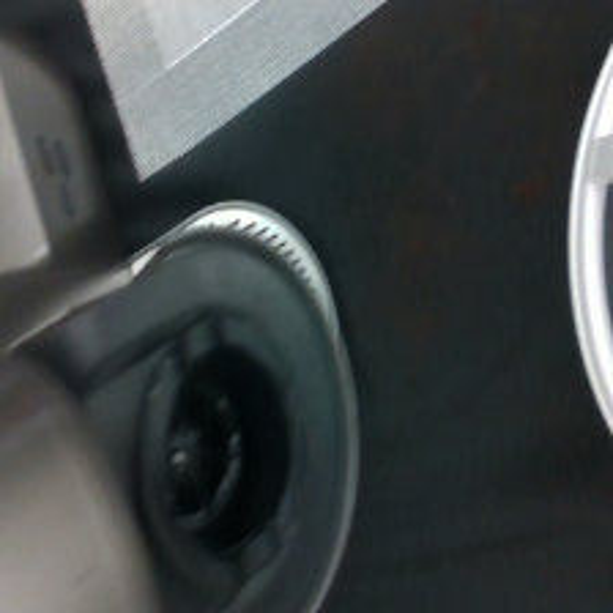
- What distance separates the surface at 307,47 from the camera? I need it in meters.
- 0.488 m
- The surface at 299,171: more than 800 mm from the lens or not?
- no
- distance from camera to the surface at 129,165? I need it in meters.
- 0.499 m
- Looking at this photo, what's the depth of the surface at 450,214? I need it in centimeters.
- 48.8 cm
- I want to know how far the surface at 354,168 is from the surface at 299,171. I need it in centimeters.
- 4.0 cm
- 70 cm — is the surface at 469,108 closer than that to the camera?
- yes
